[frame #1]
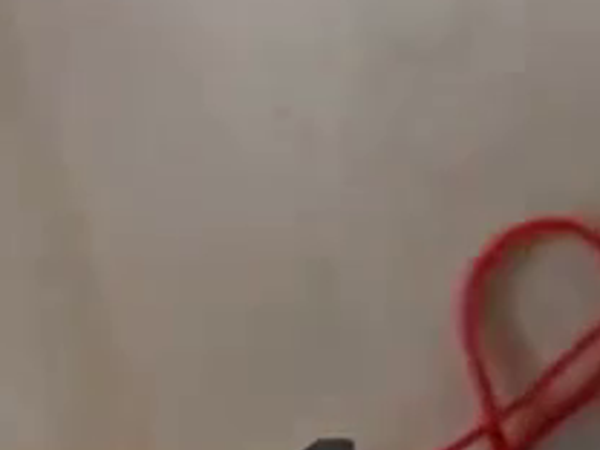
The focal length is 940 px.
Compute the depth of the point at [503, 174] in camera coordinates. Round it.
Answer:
The camera's distance to the point at [503, 174] comes out to 12 cm.
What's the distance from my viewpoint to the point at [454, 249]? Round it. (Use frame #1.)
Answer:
Relative to the camera, the point at [454, 249] sits at a depth of 12 cm.
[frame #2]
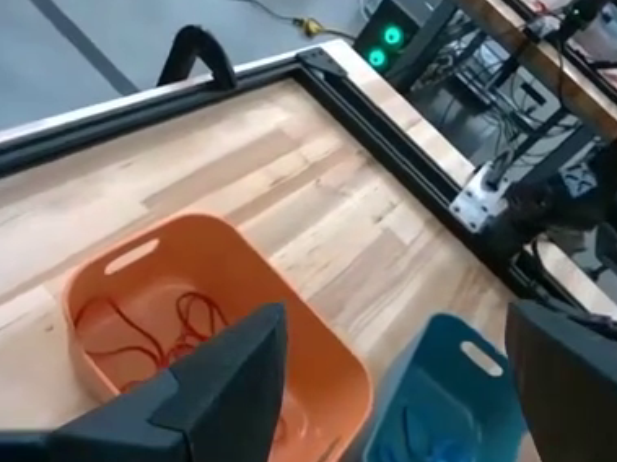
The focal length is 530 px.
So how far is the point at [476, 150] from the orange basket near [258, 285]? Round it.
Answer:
The orange basket near [258, 285] lies at a distance from the point at [476, 150] of about 237 cm.
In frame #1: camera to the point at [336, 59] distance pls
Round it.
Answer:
The point at [336, 59] lies at roughly 12 cm from the camera.
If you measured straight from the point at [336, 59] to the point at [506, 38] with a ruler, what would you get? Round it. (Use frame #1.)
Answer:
Measured in 3D, the distance from the point at [336, 59] to the point at [506, 38] is 2 cm.
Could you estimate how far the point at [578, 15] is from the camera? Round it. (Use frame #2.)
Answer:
Measured from the camera, the point at [578, 15] is 160 cm away.
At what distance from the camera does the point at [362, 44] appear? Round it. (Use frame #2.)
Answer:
The camera is separated from the point at [362, 44] by 239 cm.
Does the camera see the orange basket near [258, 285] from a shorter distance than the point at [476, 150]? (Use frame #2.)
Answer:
Yes.
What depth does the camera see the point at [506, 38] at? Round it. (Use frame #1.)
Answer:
Along the camera's viewing axis, the point at [506, 38] is 12 cm out.
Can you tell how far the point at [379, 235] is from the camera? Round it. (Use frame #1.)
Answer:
Seen from the camera, the point at [379, 235] lies at a depth of 12 cm.
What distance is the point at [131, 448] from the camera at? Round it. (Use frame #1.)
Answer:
The point at [131, 448] appears at a camera distance of 13 cm.
